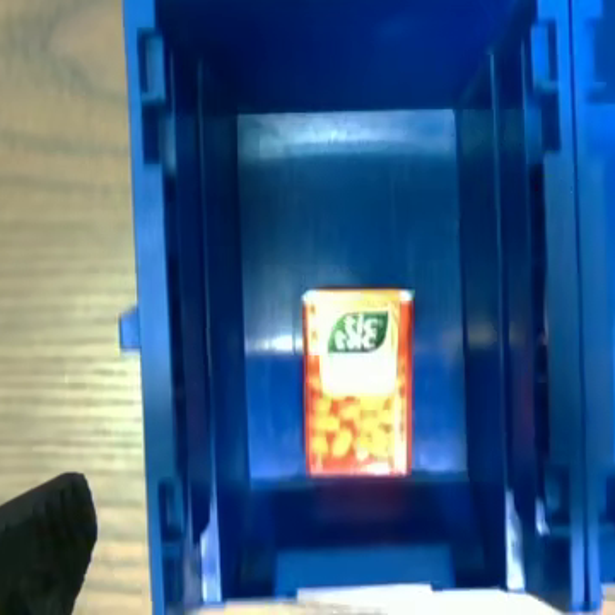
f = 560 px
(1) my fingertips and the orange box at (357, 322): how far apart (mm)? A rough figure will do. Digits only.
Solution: 78
